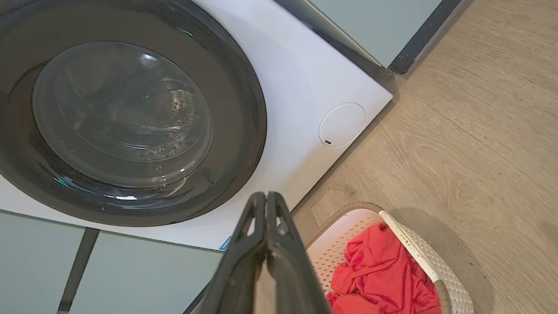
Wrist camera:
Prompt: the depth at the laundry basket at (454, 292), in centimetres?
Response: About 32.6 cm from the camera.

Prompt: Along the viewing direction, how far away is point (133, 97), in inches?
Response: I'd say 18.4 in.

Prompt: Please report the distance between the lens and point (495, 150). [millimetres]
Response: That's 440 mm.

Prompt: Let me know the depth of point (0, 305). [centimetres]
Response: I'd estimate 68.5 cm.

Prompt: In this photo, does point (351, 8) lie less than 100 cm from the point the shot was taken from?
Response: Yes.

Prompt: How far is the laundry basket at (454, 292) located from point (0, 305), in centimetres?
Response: Roughly 109.8 cm.

